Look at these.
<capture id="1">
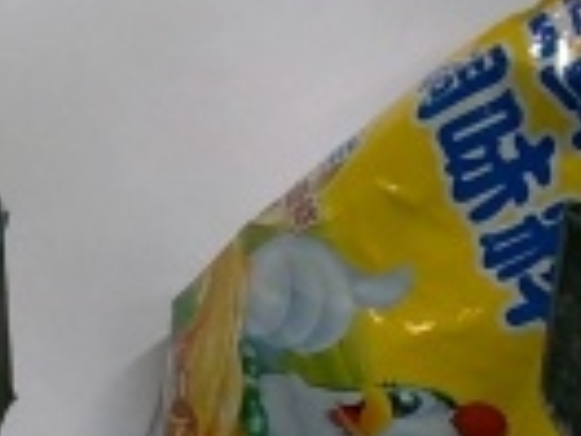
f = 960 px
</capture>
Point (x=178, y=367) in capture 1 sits 0.227 m from the camera.
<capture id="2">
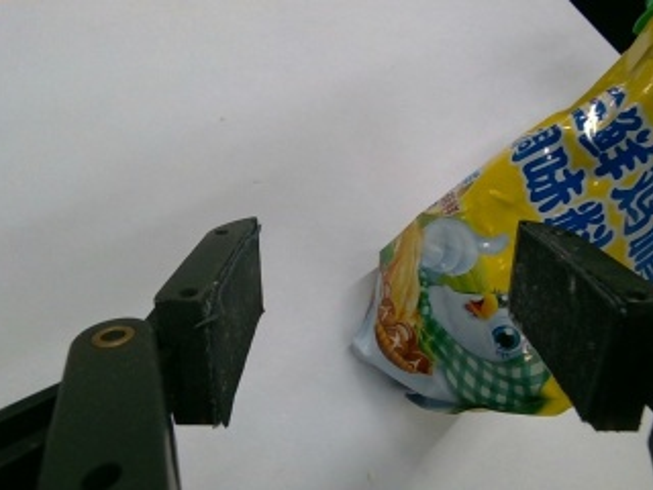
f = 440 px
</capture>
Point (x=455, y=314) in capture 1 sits 0.185 m from the camera.
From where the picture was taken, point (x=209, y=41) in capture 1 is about 0.334 m away.
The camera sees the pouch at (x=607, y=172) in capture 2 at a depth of 0.157 m.
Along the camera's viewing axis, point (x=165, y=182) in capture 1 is 0.295 m out.
